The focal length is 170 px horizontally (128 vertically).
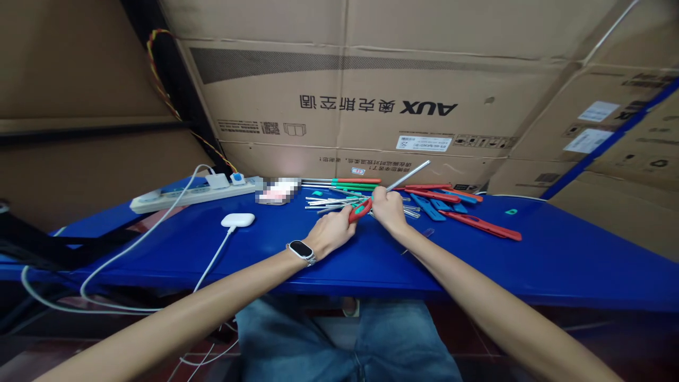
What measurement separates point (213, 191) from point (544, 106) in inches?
34.57

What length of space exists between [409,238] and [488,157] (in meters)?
0.457

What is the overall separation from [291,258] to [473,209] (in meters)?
0.538

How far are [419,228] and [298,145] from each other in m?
0.453

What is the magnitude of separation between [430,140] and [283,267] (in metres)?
0.513

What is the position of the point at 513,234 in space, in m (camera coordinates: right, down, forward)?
(0.386, 0.133, 0.392)

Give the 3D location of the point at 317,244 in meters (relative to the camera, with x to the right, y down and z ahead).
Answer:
(-0.047, 0.119, 0.287)

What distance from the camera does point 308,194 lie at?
22.98 inches

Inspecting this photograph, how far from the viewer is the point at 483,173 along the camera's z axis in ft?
1.783

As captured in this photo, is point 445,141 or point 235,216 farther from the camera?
point 445,141

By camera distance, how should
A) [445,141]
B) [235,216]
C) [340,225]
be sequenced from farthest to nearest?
[445,141] > [235,216] > [340,225]

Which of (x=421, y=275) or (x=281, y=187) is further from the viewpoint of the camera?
(x=281, y=187)

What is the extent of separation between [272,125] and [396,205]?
0.426 meters

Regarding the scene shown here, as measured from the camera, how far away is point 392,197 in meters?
0.321

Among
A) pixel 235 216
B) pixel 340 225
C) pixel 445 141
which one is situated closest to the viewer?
pixel 340 225

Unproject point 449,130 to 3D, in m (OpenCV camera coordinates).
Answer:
(0.275, -0.211, 0.449)

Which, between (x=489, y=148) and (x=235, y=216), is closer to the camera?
(x=235, y=216)

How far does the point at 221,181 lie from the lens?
0.463 m

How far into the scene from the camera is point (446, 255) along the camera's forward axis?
0.849 feet

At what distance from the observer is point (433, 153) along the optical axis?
19.64 inches

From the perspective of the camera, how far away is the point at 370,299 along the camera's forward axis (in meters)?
0.387

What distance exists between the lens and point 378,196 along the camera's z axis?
0.318 m

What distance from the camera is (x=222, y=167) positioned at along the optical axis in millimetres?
552
